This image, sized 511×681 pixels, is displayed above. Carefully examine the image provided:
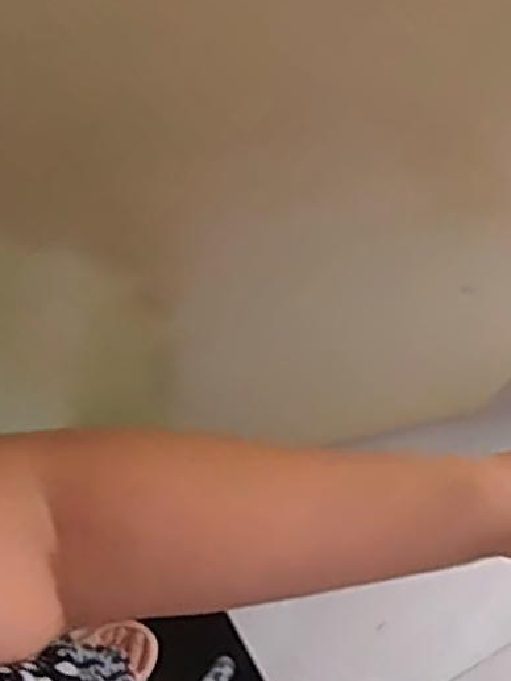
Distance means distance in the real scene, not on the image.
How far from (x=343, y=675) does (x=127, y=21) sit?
3.651ft

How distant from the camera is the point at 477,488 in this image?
1.175 feet

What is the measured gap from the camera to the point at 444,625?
1.303 m

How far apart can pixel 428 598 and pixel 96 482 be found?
109.2 cm

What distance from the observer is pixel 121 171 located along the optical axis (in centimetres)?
48.5

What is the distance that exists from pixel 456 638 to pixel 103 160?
41.66 inches

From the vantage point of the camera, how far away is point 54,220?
508mm

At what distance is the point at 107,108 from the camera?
438 mm

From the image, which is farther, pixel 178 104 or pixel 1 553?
pixel 178 104

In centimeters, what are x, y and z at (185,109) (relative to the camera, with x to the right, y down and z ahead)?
(-3.6, -11.9, 46.2)

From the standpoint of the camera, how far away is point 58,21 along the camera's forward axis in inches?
14.48

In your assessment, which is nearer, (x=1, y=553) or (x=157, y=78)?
(x=1, y=553)

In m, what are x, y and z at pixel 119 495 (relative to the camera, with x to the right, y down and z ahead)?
(-0.053, 0.060, 0.337)

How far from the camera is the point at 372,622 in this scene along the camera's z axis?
1.309 m

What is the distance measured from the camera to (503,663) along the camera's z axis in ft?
4.186

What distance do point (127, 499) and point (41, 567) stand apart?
0.040m

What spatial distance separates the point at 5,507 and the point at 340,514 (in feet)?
0.442

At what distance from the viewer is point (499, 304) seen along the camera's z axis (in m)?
0.807

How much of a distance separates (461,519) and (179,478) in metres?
0.120

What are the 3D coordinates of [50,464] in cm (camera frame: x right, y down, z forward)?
(-7.7, 4.7, 33.0)
